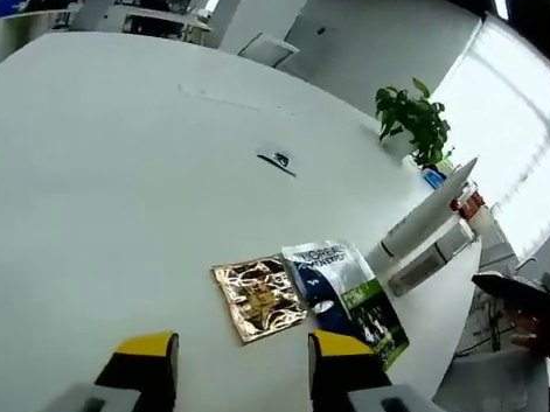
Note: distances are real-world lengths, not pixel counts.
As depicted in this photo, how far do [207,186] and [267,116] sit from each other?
0.29 metres

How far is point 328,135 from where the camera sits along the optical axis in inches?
23.36

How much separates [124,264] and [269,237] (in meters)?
0.14

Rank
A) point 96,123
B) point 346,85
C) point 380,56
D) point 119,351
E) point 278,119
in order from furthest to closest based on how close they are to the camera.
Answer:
point 346,85 > point 380,56 > point 278,119 > point 96,123 > point 119,351

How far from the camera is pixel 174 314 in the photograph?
142mm

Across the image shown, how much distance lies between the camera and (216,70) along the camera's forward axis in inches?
23.28

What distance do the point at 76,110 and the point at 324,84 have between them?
3179mm

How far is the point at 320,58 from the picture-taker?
9.378 ft

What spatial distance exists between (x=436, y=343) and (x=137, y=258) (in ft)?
1.27

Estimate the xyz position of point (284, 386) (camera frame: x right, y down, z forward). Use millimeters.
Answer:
(11, 127, 141)

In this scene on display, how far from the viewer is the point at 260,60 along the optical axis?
1175 mm

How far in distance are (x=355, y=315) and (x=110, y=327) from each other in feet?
0.69

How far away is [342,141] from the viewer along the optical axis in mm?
623

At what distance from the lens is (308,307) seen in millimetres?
200

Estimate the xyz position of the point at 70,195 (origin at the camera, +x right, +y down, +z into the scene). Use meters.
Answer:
(-0.170, -0.012, 0.154)

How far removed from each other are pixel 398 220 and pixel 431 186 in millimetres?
851

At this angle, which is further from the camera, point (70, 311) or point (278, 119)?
point (278, 119)

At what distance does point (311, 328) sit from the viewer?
187 millimetres

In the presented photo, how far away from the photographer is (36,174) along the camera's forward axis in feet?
0.47

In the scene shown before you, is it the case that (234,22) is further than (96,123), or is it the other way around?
(234,22)

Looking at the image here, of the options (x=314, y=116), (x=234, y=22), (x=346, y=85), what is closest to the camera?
(x=314, y=116)

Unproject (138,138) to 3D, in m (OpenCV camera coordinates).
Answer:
(-0.155, -0.082, 0.247)

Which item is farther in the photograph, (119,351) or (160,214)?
(160,214)
